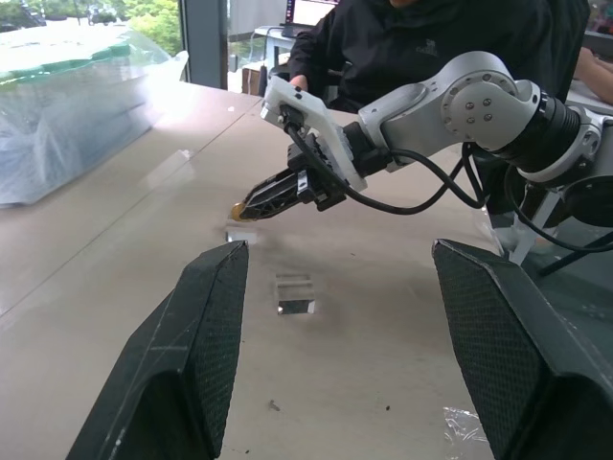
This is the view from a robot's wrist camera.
Q1. need distance the surface at (27, 349) to the surface at (250, 236)
1: 11.6 inches 2: 7.2 inches
A1. 2

Q2. the depth at the surface at (250, 236)?
1: 28.8 inches 2: 60.3 inches 3: 13.8 inches 4: 6.6 inches
A2. 3

Q3. What's the camera depth reading for the surface at (225, 236)?
1: 13.6 inches 2: 3.9 inches 3: 7.2 inches 4: 2.1 inches
A3. 1

Q4. How far into the scene is the surface at (229, 334), counting from the camera?
1: 1.6 inches 2: 3.2 inches 3: 6.1 inches
A4. 2

